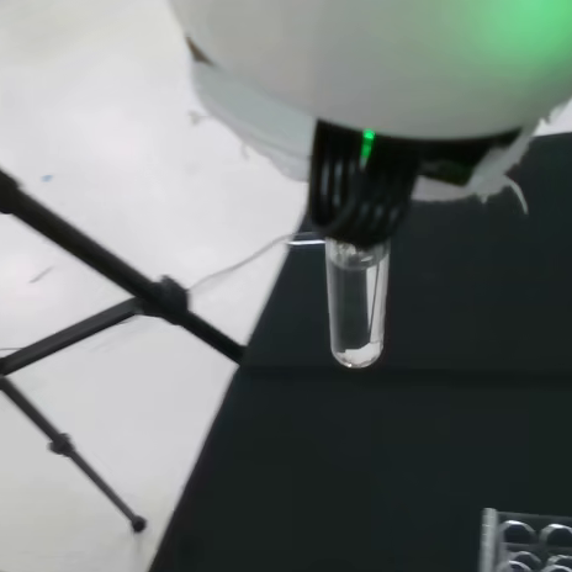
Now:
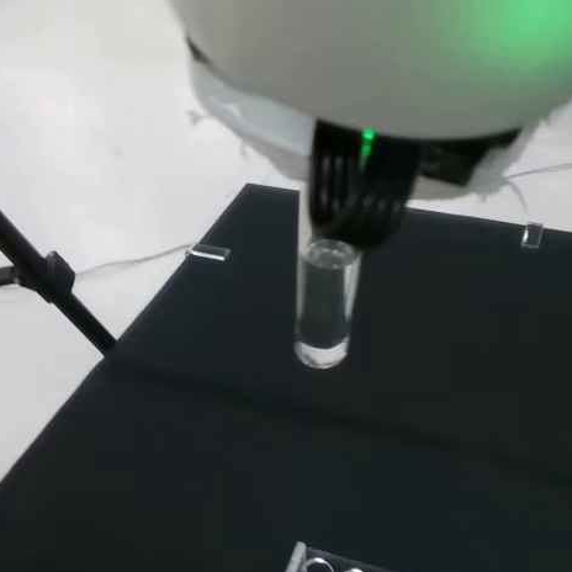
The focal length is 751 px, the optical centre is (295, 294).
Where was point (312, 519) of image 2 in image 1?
[490, 481]
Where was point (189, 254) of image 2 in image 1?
[288, 245]
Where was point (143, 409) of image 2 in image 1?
[289, 408]
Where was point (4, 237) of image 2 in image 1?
[115, 272]
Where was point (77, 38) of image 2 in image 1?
[126, 69]
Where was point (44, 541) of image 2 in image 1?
[230, 556]
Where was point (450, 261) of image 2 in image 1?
[563, 182]
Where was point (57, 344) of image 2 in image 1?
[183, 363]
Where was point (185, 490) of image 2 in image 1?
[352, 478]
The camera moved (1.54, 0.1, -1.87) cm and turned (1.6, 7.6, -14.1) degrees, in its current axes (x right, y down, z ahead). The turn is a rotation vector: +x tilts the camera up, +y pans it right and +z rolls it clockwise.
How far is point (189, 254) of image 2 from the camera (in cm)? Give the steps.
Match in image 1: (288, 245)
Lens distortion: small
With the camera's turn undone = (288, 245) rotated by (-1.6, -7.6, 14.1) degrees = (198, 253)
Shift in x = 198 - 189 = 9 px, too small to triangulate
Depth ≈ 81.4 cm
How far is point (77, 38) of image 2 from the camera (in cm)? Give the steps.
Match in image 1: (126, 69)
Lens distortion: small
With the camera's turn undone = (126, 69) rotated by (-1.6, -7.6, 14.1) degrees = (81, 37)
Shift in x = 81 - 77 = 4 px, too small to triangulate
Depth ≈ 331.5 cm
